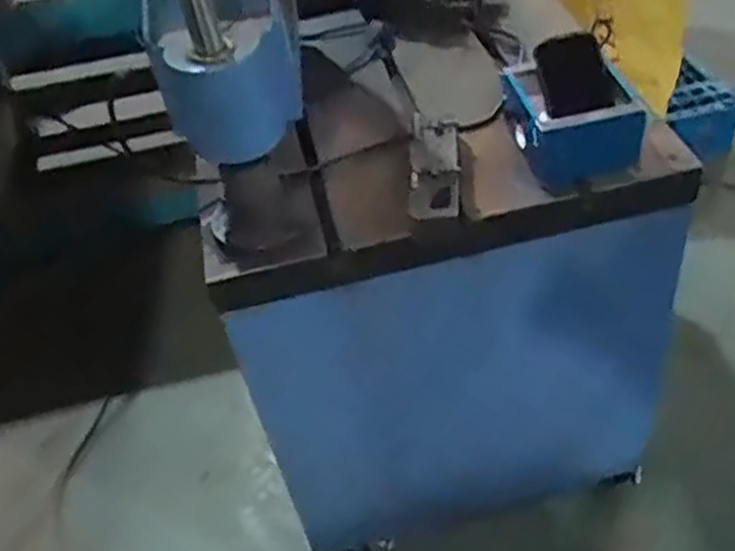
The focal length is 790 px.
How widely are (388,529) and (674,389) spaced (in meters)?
0.562

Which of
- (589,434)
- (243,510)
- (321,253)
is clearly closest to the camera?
(321,253)

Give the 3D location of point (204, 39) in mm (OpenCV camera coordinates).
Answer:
(-154, -225, 756)

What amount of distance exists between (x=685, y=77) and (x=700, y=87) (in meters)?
0.081

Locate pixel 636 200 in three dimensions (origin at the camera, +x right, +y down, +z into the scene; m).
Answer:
(0.338, -0.094, 0.971)

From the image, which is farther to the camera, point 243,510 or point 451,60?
point 243,510

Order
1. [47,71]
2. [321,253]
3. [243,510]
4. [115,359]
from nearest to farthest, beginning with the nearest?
[321,253], [243,510], [115,359], [47,71]

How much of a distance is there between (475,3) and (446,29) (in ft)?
0.238

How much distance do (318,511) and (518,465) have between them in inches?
14.42

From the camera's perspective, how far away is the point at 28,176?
254.0 centimetres

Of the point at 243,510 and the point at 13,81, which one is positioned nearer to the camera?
the point at 243,510

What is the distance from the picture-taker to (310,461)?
132.4 cm

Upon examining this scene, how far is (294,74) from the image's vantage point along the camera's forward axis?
85.3cm

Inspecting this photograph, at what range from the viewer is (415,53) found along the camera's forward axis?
1253mm

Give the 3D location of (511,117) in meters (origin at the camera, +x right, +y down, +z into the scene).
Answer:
(0.181, -0.198, 0.975)

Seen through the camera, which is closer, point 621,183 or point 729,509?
point 621,183

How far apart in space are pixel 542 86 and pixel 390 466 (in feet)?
2.312

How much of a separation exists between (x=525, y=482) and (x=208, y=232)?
814mm

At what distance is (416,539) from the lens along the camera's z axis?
137.5 centimetres

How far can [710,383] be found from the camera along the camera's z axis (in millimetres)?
1509

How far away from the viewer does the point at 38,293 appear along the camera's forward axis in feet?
6.252

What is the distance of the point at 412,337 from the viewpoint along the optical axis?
118.4cm

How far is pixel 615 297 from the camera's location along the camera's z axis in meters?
1.213
